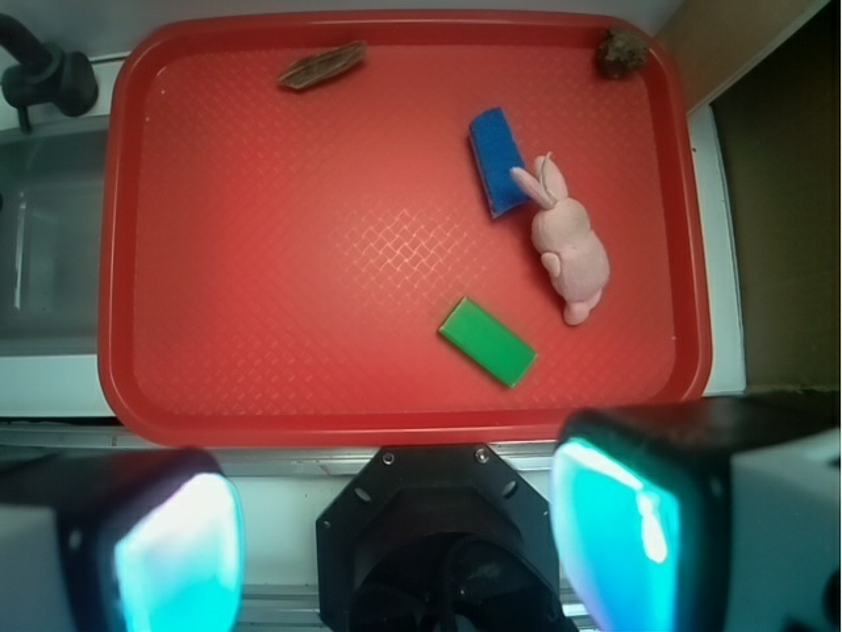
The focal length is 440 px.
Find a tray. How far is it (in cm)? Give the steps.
Position in the image: (291, 263)
Opposite edges: (102, 231), (699, 226)
Apparent size = √((699 − 102)² + (231 − 226)²) = 597 px
Actual size ≈ 41.3 cm
Depth = focal length × actual size / apparent size = 440 × 41.3 / 597 = 30.4 cm
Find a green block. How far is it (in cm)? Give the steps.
Position in the image: (487, 340)
Opposite edges: (450, 312), (525, 372)
Apparent size = √((525 − 450)² + (372 − 312)²) = 96 px
Actual size ≈ 6.3 cm
Depth = focal length × actual size / apparent size = 440 × 6.3 / 96 = 28.9 cm
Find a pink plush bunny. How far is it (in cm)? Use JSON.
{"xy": [569, 252], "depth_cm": 27.2}
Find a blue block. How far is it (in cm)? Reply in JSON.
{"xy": [496, 161], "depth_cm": 29.4}
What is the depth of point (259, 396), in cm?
28.8
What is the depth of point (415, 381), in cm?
29.1
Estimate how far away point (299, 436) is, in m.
0.275
